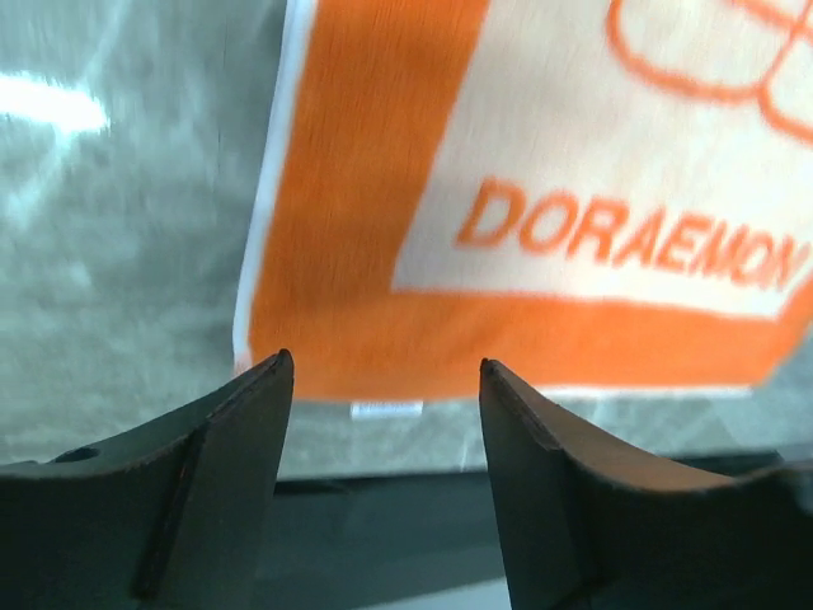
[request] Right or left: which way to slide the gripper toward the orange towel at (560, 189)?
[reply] Right
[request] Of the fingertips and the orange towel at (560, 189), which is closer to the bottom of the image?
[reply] The fingertips
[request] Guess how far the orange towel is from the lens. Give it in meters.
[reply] 0.190 m
